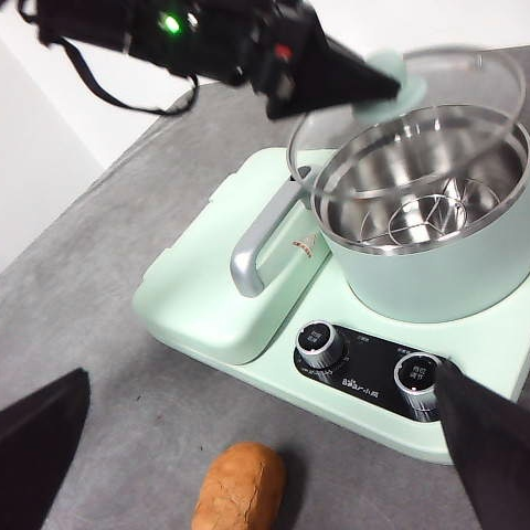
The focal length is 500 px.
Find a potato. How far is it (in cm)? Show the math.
Position in the image: (244, 480)
Endpoints: (204, 481), (280, 500)
Span in the image = sqrt((280 - 204)**2 + (500 - 481)**2) = 78 px
True span ~ 6.0 cm
Distance from the camera = focal length * true span / span in the image = 500 * 6.0 / 78 = 38.5 cm
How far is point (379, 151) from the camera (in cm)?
39.3
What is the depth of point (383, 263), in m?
0.342
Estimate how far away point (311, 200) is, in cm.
39.2
